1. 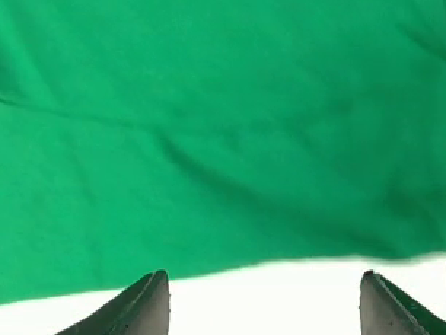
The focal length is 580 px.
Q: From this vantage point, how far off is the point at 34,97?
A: 23.7 cm
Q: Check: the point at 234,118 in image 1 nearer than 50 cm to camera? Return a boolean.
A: True
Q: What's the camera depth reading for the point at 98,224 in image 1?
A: 24.0 cm
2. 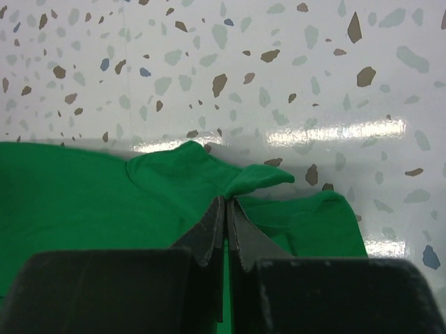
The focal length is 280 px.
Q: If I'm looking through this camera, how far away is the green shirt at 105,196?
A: 33.1 cm
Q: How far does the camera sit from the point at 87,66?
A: 33.4 cm
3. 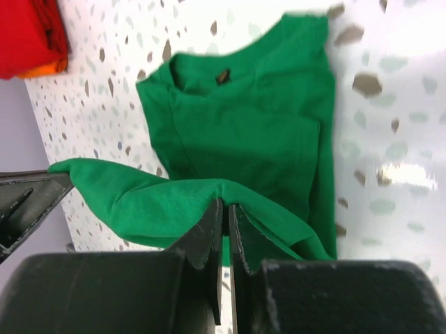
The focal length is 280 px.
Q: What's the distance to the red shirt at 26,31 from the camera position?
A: 40.9 cm
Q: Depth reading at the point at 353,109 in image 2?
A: 25.2 cm
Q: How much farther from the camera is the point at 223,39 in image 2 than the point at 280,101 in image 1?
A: 8.3 cm
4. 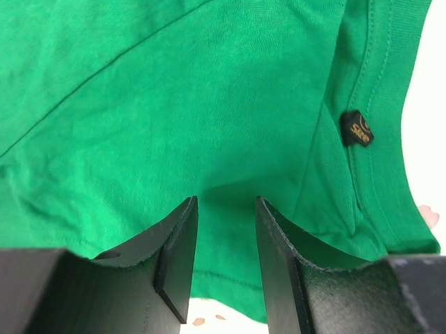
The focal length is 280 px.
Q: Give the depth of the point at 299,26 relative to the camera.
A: 10.7 cm
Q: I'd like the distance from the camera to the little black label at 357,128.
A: 13.0 cm
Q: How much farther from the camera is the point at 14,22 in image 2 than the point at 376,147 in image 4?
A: 22.8 cm
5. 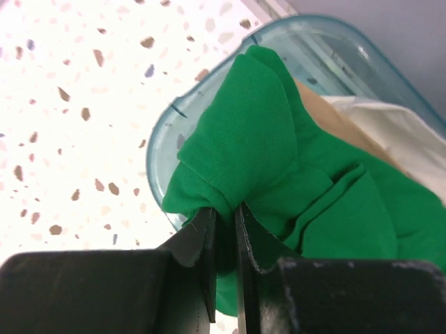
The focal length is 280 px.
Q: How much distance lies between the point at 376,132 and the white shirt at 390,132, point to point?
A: 1.3 cm
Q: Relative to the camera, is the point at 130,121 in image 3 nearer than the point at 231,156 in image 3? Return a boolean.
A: False
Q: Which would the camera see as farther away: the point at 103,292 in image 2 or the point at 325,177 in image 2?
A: The point at 325,177 in image 2
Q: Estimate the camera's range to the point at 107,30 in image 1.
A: 21.8 cm
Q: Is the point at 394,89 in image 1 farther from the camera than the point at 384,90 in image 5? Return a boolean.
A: False
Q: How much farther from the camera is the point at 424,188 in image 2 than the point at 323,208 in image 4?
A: 10.2 cm
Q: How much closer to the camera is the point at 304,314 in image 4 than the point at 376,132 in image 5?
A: 20.9 cm
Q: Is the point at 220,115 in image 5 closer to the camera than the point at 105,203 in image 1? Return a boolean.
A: True
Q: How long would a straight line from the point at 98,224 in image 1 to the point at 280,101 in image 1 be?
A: 9.4 cm
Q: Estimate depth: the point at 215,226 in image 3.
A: 10.1 cm
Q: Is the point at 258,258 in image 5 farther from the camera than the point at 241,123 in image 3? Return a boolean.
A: False
